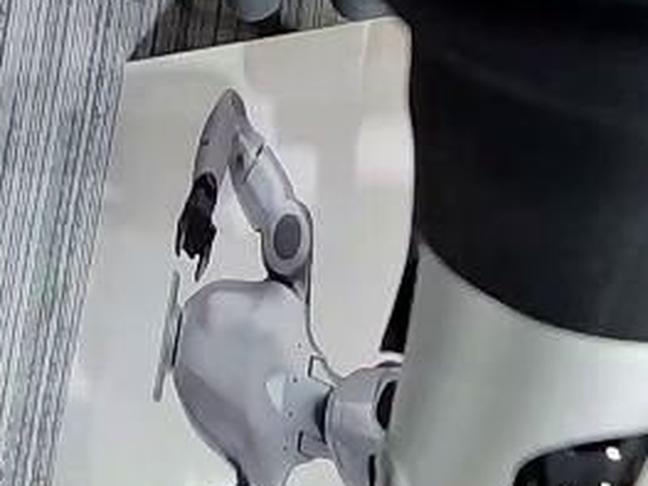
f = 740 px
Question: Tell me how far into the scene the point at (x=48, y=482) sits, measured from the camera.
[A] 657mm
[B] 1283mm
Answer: A

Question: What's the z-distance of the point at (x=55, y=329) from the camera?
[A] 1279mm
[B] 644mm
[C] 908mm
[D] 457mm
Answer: B

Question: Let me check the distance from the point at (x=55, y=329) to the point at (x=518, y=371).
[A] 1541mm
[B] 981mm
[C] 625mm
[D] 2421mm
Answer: C

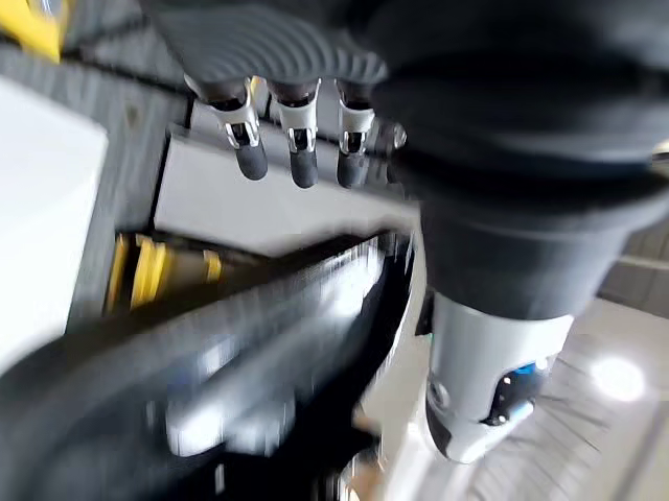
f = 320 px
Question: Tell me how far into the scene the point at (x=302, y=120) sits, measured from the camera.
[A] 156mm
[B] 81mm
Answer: A

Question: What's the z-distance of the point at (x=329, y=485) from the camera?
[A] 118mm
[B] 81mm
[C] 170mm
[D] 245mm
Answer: C

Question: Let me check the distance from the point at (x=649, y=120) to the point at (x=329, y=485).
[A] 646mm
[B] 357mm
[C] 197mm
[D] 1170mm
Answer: C

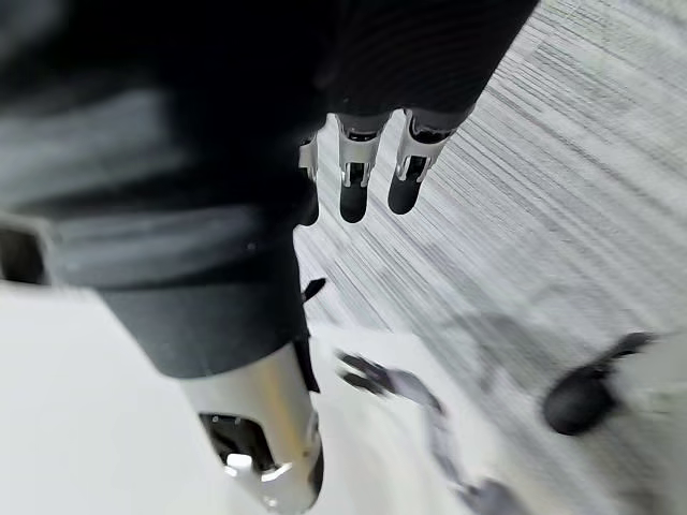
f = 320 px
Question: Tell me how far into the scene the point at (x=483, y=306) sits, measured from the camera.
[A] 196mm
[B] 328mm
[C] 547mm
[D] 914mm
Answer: C

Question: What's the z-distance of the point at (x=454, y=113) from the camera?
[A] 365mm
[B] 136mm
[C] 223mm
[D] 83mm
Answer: D

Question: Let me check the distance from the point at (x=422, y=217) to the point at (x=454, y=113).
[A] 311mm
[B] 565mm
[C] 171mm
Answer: B

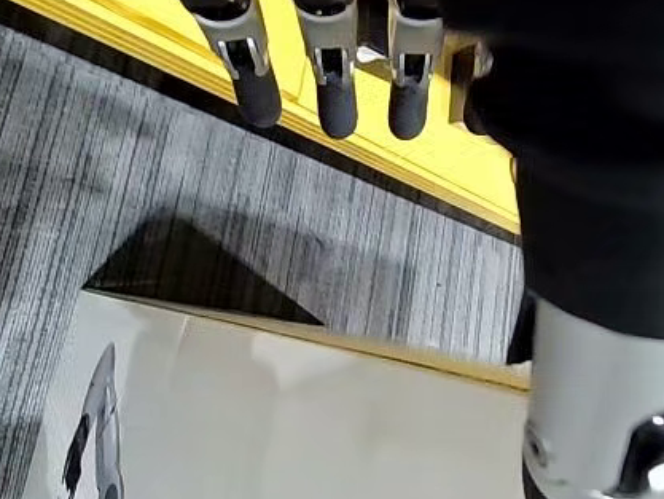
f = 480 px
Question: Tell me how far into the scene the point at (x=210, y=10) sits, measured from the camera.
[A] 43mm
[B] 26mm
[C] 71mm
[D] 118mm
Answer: D

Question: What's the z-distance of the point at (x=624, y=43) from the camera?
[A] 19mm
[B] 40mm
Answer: B

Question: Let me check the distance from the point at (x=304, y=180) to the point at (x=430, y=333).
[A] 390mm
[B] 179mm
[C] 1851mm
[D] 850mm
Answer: A

